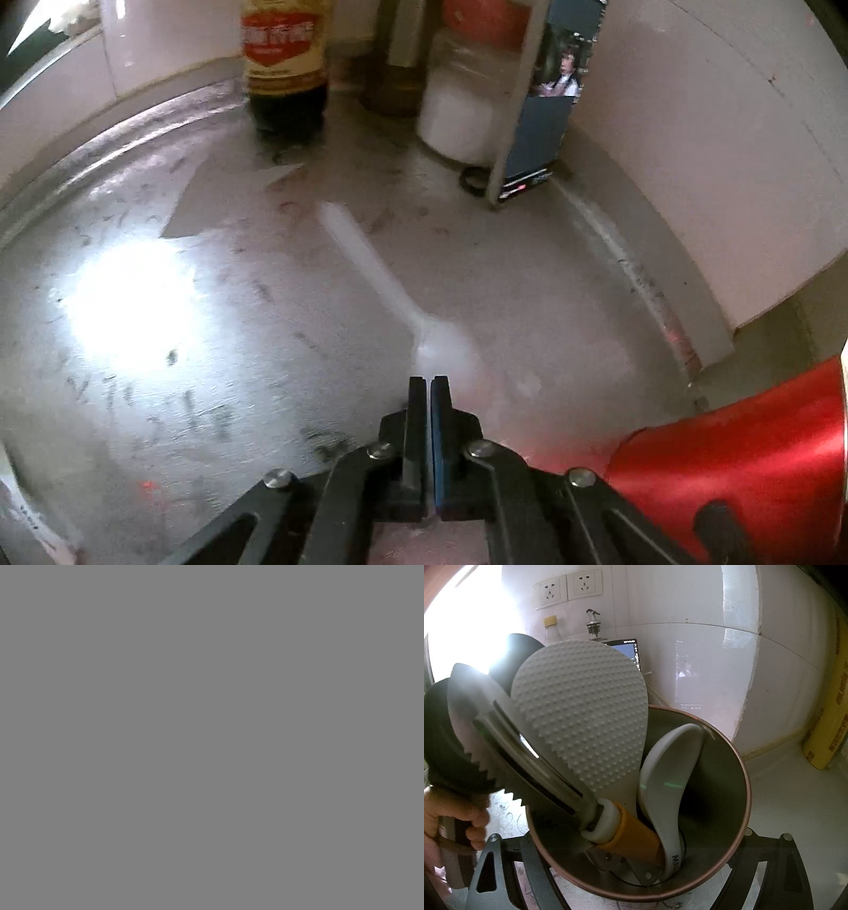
The camera's distance to the spot at pixel [671, 635] comes out to 0.19 m.
The direct distance between the spot at pixel [671, 635] and the spot at pixel [541, 636] works out to 0.31 m.
Seen from the camera, of the spot at pixel [731, 690] and the spot at pixel [668, 619] the further one is the spot at pixel [668, 619].
Comparing how far the spot at pixel [738, 652] and the spot at pixel [716, 661] are from the camera, the nearer is the spot at pixel [738, 652].
In camera coordinates, the spot at pixel [541, 636] has a depth of 0.27 m.
The spot at pixel [680, 638] lies at roughly 0.17 m from the camera.
Going straight from the spot at pixel [738, 652] to the spot at pixel [731, 690] covers 0.04 m.
